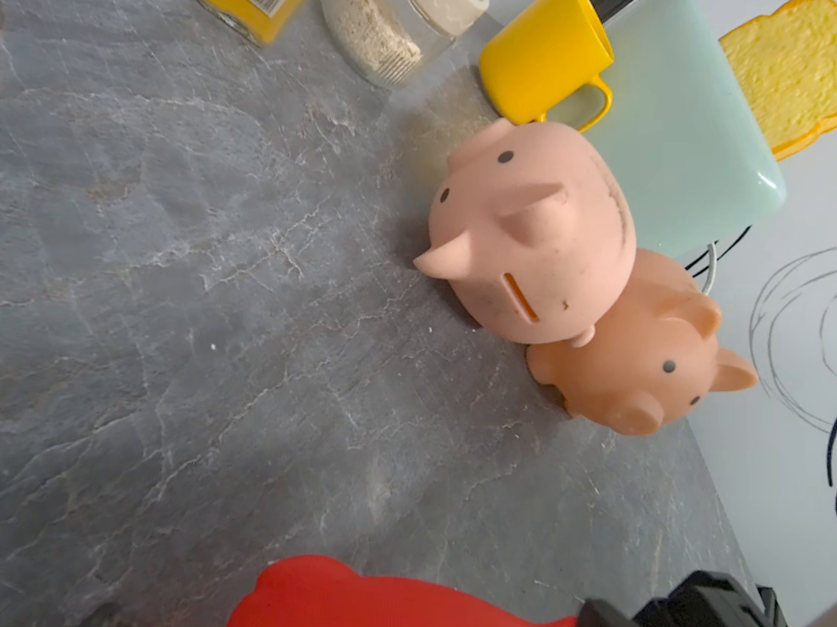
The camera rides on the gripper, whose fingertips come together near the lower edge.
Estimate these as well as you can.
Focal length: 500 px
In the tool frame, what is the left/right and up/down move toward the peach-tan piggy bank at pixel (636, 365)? To center the peach-tan piggy bank at pixel (636, 365) on the tool axis, the gripper moves 167 mm right and 60 mm down.
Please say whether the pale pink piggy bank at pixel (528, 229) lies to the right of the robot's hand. Yes.
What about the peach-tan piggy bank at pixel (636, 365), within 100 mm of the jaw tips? No.
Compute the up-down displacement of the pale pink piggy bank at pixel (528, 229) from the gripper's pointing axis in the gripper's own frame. Shift 23 mm up to line up.
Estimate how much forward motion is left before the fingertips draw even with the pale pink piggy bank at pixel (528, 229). The pale pink piggy bank at pixel (528, 229) is 164 mm ahead.
